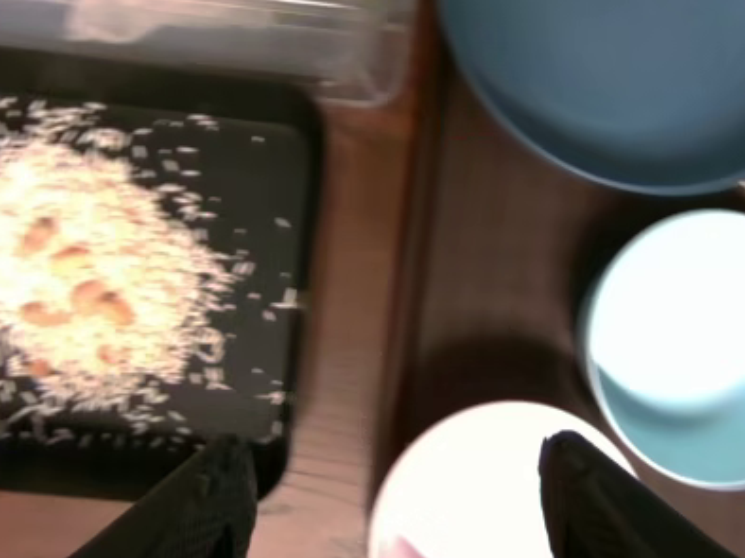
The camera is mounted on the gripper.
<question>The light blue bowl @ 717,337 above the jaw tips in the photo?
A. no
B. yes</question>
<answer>B.</answer>
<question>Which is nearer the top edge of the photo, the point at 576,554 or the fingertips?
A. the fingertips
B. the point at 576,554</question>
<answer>A.</answer>
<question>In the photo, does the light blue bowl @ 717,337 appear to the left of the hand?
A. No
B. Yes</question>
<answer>A.</answer>
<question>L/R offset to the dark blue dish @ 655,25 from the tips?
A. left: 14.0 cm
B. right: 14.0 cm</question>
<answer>B.</answer>
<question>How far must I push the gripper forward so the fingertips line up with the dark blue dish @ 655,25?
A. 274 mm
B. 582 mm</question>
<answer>A.</answer>
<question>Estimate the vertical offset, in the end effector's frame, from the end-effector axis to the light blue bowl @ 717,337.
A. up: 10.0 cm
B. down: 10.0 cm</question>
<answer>B.</answer>
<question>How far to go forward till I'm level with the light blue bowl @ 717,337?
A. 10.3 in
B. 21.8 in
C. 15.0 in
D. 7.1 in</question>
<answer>D.</answer>
